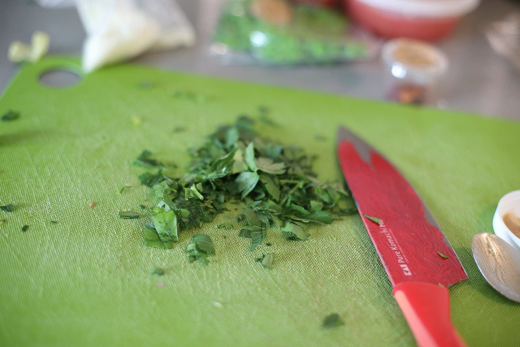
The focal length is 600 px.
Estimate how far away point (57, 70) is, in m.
0.596
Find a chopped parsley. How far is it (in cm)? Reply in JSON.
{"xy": [243, 184], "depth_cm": 48.6}
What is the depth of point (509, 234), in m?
0.462
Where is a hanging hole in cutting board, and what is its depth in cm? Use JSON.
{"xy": [59, 78], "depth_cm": 58.6}
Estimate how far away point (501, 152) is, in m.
0.567
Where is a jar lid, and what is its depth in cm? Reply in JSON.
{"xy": [414, 60], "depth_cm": 61.5}
